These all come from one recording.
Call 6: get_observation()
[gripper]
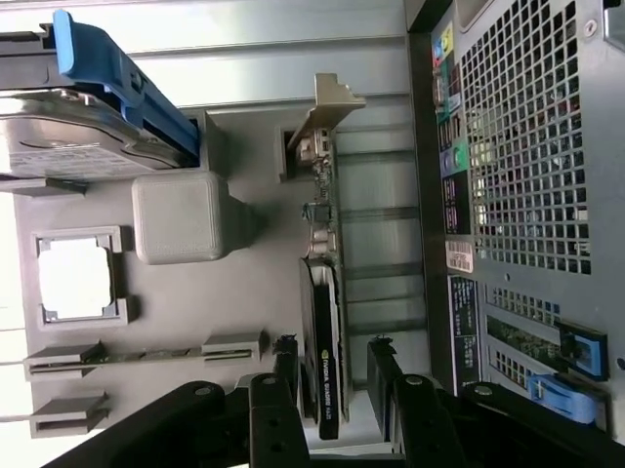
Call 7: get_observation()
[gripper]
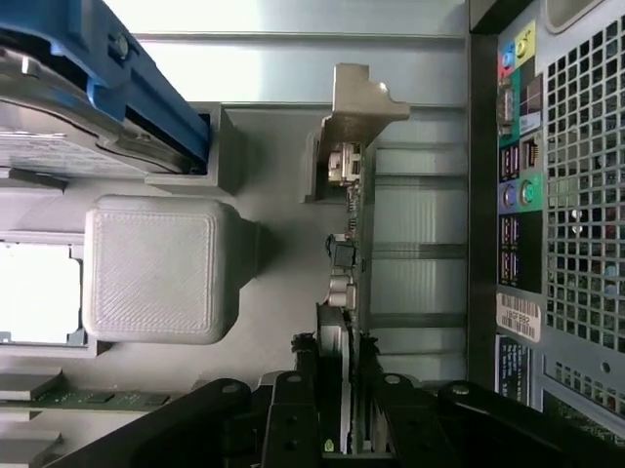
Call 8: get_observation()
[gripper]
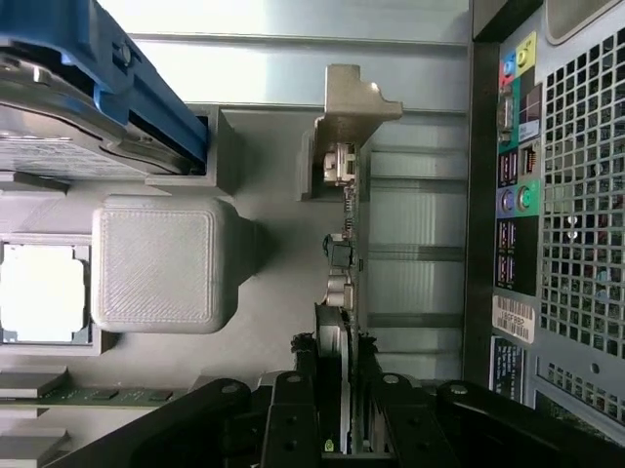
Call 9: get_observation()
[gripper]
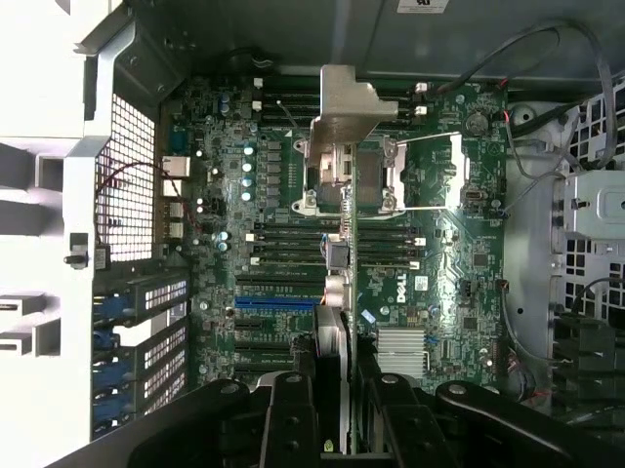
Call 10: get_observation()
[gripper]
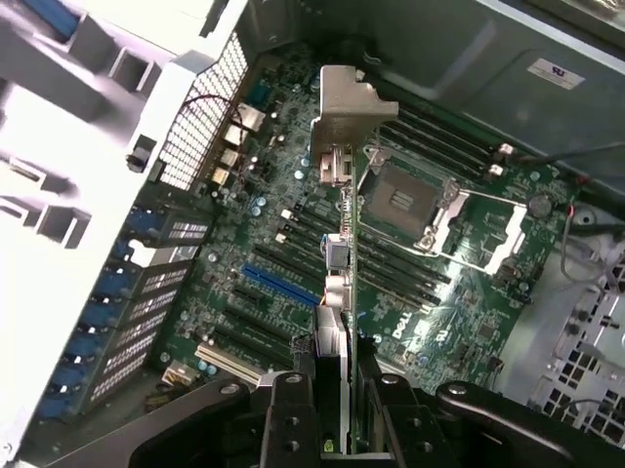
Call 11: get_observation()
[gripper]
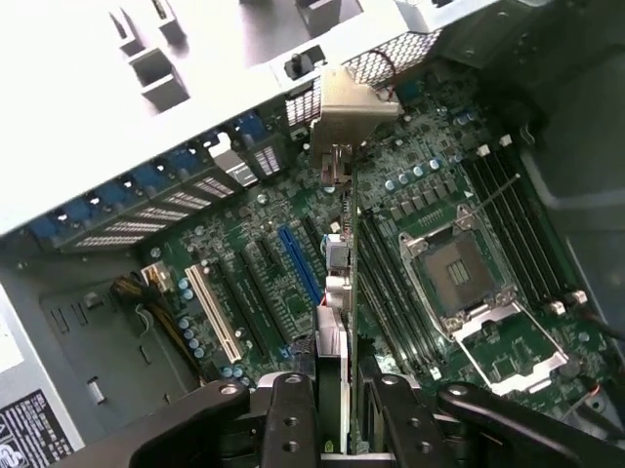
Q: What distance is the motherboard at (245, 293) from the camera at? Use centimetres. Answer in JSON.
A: {"value_cm": 32.0}
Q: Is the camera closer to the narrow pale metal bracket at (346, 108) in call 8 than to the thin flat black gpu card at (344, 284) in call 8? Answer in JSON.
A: {"value": true}
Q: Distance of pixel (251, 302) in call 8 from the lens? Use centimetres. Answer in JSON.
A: {"value_cm": 21.5}
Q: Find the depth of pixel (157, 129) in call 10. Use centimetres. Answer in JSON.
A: {"value_cm": 19.5}
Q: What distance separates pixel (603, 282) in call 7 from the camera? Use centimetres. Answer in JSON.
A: {"value_cm": 13.3}
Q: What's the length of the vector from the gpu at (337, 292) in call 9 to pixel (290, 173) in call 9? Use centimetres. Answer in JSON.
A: {"value_cm": 20.9}
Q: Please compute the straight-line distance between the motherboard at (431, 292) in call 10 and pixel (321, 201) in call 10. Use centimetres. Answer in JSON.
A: {"value_cm": 12.7}
